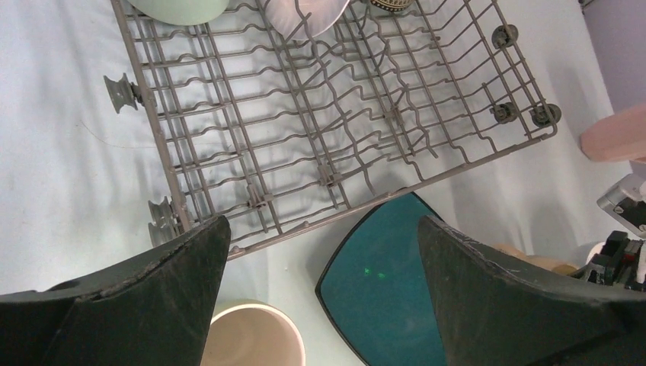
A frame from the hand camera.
which direction does the tan mug @ (254,338) need to be dragged to reach the rack @ (402,95), right or left?
right
The rack @ (402,95) is where the tan mug @ (254,338) needs to go. Does it have to move closer to the camera or farther from the camera?
farther
Image-space vertical direction needed to move the rack @ (402,95) onto the tan mug @ (254,338): up or down?
down
